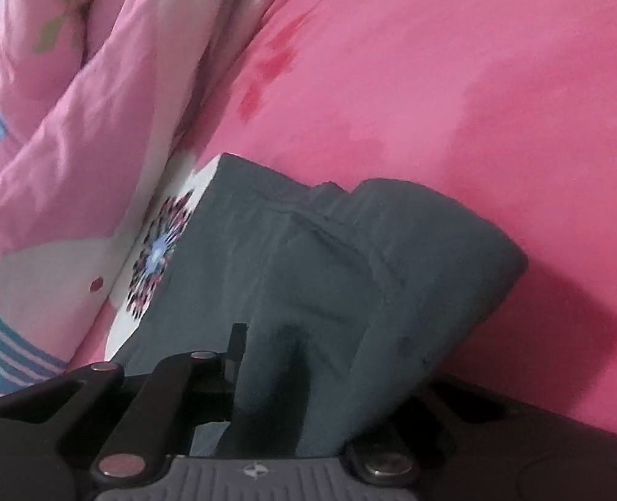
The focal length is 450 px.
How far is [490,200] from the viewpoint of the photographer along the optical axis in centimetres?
13.2

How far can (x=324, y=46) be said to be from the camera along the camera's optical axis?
0.973ft

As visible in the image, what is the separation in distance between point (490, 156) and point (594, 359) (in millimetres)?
75

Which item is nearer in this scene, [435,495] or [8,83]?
[435,495]

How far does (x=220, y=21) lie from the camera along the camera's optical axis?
435 millimetres

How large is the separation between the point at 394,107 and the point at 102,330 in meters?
0.418

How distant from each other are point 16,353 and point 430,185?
50.8 centimetres

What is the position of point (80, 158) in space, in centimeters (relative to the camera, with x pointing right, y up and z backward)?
(-20.9, 8.4, -38.0)

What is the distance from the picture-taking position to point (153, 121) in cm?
40.6

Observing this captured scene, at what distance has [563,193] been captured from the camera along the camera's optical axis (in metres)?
0.111

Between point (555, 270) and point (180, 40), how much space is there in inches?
16.03

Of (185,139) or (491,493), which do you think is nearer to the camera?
(491,493)

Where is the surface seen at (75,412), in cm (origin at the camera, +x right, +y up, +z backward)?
(-3.8, -2.8, -6.7)

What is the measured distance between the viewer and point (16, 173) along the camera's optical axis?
1.190 feet

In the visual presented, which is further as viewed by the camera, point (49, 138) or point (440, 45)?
point (49, 138)

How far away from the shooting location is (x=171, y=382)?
0.274 ft

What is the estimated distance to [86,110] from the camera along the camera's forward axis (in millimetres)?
372

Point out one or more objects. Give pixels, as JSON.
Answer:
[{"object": "smoother grey cloth", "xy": [322, 271]}]
